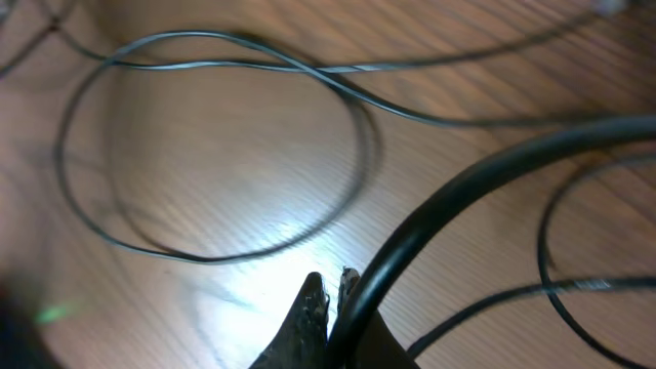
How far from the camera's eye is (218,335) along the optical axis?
0.269 m

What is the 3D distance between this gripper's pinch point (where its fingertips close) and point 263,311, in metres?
0.181

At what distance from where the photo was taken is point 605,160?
19.5 centimetres

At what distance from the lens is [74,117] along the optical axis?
0.995 feet

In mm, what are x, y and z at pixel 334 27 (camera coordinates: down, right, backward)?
(-111, 7, -236)

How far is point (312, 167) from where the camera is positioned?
9.59 inches

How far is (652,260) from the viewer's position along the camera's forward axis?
0.190 metres

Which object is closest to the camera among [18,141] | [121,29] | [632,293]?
[632,293]

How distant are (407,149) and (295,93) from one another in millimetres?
91

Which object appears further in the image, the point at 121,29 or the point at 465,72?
the point at 121,29

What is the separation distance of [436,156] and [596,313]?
0.438 ft

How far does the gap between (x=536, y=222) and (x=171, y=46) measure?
30.0 cm

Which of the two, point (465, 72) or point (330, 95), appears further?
point (330, 95)

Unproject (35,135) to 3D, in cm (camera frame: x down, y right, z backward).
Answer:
(-4.6, -27.9, -31.7)

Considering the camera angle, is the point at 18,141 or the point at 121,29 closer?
the point at 121,29

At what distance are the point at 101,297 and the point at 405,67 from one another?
326 millimetres

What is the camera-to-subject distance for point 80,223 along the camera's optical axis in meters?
0.306

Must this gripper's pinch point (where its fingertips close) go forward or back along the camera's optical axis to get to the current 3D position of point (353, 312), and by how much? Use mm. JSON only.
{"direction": "back", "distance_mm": 27}

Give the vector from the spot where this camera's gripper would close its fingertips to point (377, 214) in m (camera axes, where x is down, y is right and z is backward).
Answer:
(-0.013, 0.037, -0.137)

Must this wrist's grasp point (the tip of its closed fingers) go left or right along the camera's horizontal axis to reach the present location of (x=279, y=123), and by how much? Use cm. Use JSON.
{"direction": "left", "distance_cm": 3.4}

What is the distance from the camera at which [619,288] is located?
195mm

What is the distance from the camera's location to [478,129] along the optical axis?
21.3 cm

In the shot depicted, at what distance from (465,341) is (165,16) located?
0.337 meters

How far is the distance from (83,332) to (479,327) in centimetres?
34.4

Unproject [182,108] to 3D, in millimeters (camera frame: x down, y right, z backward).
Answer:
(-61, -116, -272)

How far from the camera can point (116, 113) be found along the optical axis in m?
0.290

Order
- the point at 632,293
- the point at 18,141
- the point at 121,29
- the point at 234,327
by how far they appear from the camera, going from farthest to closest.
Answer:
the point at 18,141
the point at 121,29
the point at 234,327
the point at 632,293
